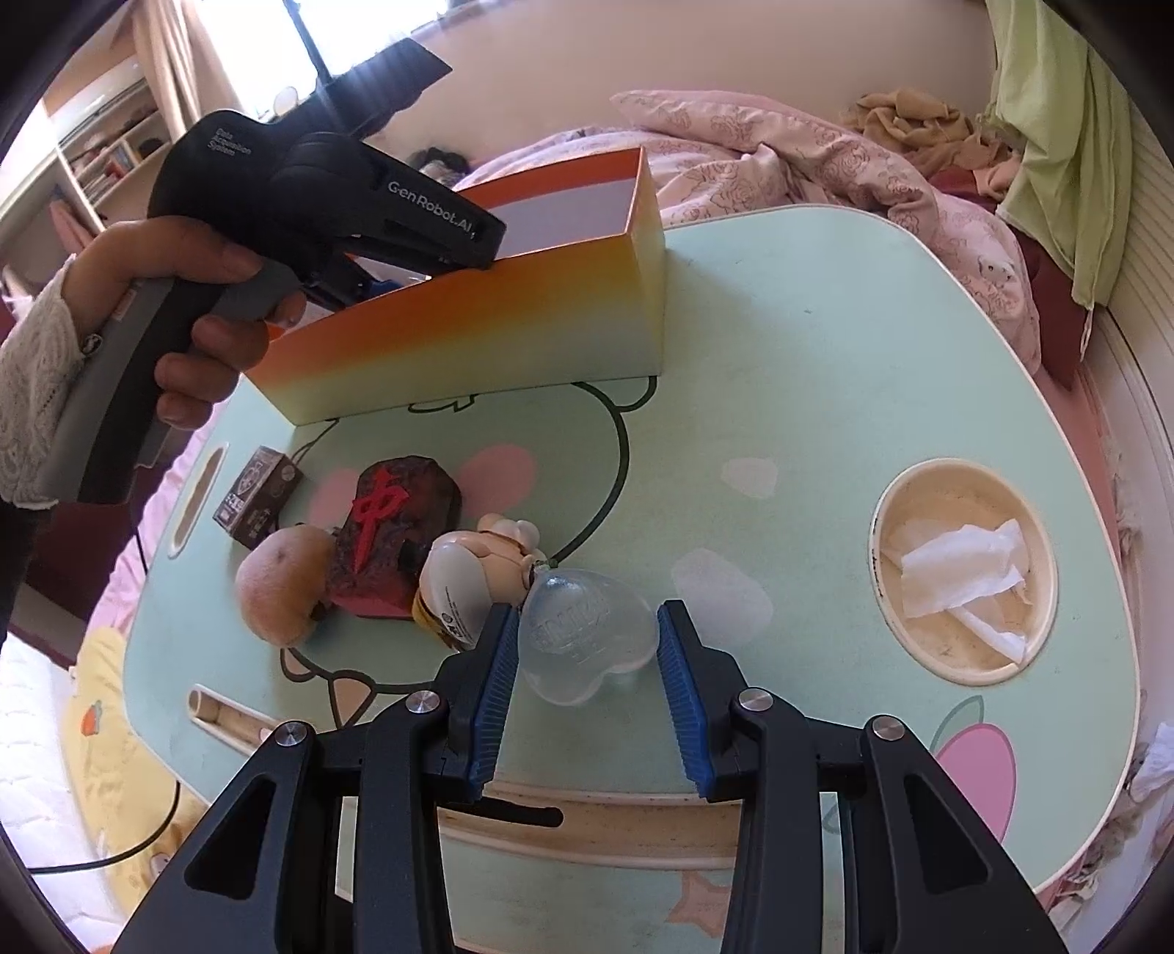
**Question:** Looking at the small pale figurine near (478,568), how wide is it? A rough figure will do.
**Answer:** About 3 centimetres.

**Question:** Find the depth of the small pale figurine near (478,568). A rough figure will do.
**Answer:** Roughly 12 centimetres from the viewpoint.

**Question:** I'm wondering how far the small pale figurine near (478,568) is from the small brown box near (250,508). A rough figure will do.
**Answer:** Somewhere around 17 centimetres.

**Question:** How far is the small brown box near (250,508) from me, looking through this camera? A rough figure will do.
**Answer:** About 19 centimetres from the camera.

